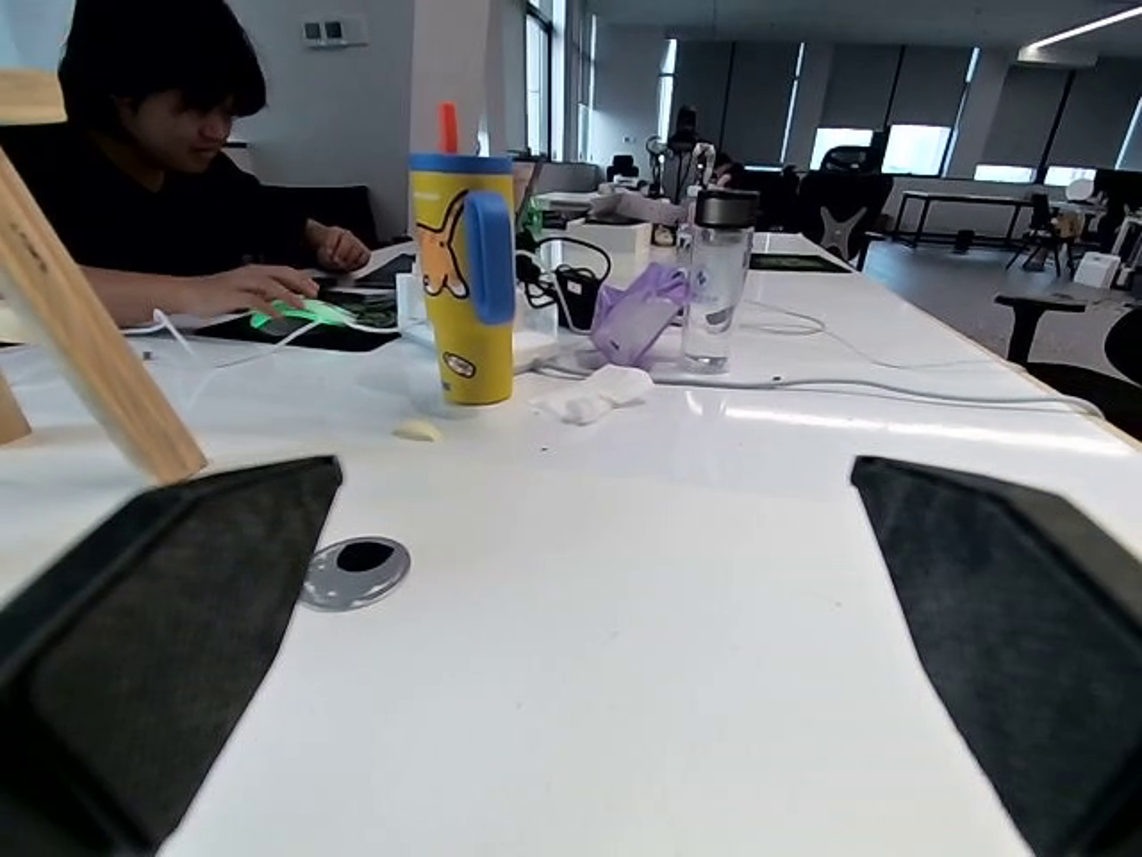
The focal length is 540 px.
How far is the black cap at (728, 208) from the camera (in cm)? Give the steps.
Actual span ~ 5.8 cm
Edge pixels: (696, 208), (757, 208)
Span in pixels = 757 - 696 = 61 px
Depth = focal length * actual span / span in pixels = 540 * 5.8 / 61 = 51.3 cm
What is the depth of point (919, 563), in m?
0.08
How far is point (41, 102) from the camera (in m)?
0.28
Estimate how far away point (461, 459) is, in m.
0.41
